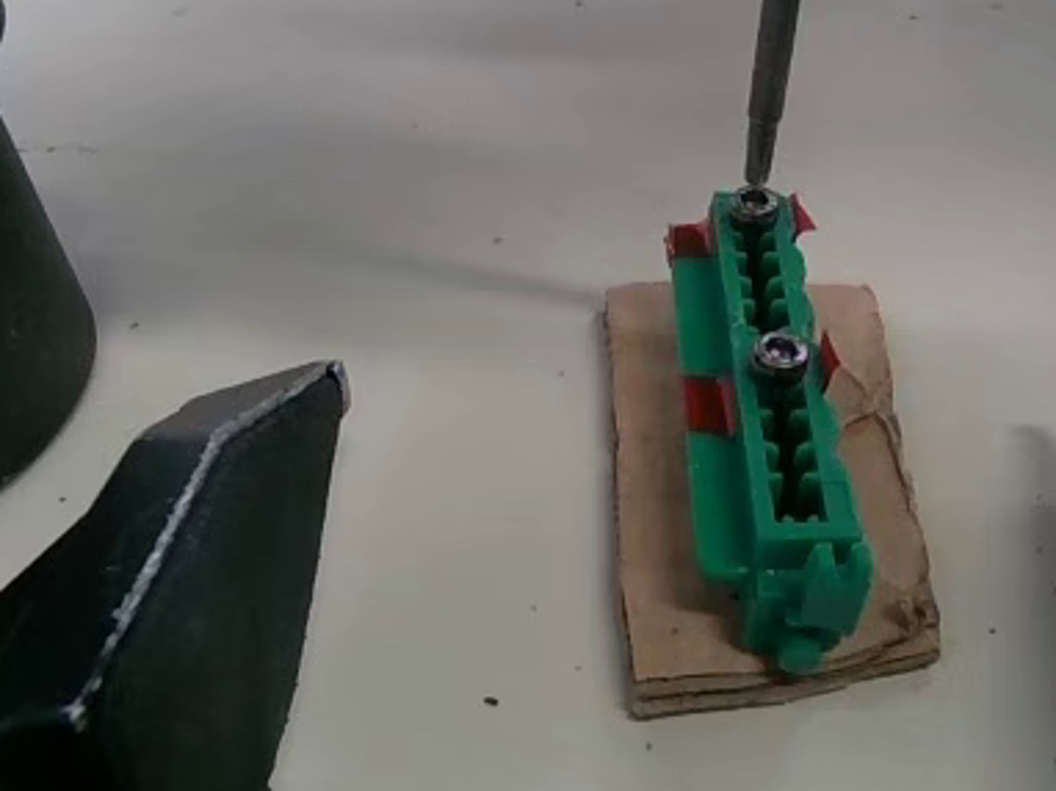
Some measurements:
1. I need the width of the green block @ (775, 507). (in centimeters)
1.3 cm
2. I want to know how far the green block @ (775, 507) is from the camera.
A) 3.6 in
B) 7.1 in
A
